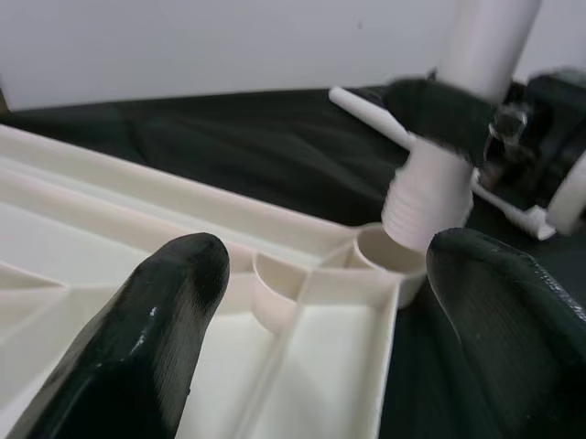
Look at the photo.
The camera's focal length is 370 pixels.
Depth of the spot at pixel column 193, row 293 from the viewer? Tell me briefly. Answer: Close to 75 mm.
Find the distance between the spot at pixel column 439, row 156 and the camera. Tell me briefly. Answer: 184 mm from the camera.
Would you say the spot at pixel column 304, row 224 is behind the spot at pixel column 509, row 287, depth-wise, from the camera's view? Reply YES or NO. Answer: YES
